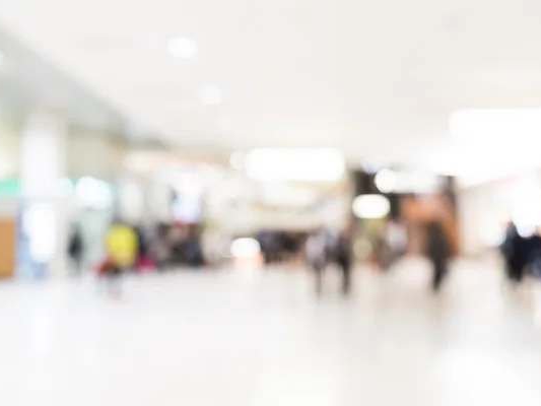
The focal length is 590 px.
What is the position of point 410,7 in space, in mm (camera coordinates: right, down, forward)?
(1772, -2472, 7397)

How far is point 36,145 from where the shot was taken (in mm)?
16286

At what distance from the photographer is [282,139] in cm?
1920

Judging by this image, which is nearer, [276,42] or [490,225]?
[276,42]

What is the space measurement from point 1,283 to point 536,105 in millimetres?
13951

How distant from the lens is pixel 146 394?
4152 millimetres

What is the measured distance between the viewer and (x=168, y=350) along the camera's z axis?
19.2ft

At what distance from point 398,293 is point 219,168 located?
12161mm

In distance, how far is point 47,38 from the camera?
8.92 m

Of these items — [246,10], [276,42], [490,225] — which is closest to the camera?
[246,10]

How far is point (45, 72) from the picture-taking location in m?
11.5

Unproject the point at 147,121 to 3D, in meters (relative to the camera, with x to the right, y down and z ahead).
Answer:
(-3.40, -2.26, 16.23)

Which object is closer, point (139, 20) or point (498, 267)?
point (139, 20)

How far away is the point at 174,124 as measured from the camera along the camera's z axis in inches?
657

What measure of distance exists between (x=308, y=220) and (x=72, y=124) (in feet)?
39.0

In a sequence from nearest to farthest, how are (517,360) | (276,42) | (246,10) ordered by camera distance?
(517,360) < (246,10) < (276,42)

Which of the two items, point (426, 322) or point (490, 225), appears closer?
point (426, 322)

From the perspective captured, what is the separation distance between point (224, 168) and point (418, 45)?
1500cm

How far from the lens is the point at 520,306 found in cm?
1011

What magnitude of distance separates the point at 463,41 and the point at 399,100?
435 centimetres

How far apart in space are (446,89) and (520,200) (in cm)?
1503

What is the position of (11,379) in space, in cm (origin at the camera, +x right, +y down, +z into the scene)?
(-207, 141, 470)

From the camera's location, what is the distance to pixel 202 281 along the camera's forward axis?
16.2 meters
